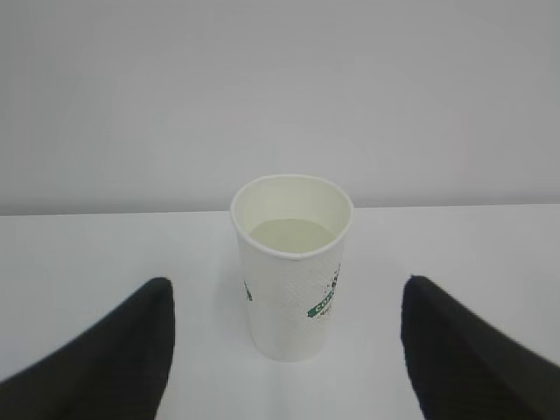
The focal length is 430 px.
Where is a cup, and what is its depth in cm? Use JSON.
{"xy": [294, 262], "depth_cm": 23.8}
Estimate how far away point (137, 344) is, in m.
0.094
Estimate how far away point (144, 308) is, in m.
0.099
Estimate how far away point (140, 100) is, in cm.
41.7
